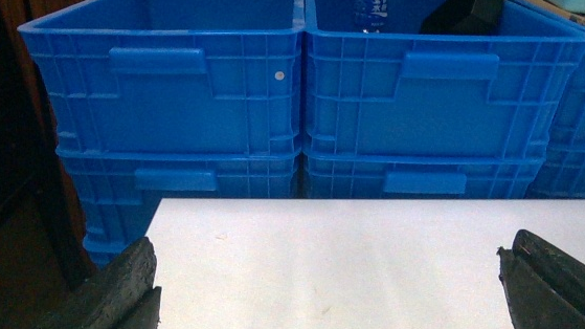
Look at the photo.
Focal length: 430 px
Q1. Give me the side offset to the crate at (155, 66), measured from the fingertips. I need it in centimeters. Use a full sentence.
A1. Lining my fingers up with the crate at (155, 66) takes a sideways move of 15.9 centimeters to the left.

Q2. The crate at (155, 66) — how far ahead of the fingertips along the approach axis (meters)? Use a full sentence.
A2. Along where the gripper points, the separation between its tips and the crate at (155, 66) is 0.368 meters.

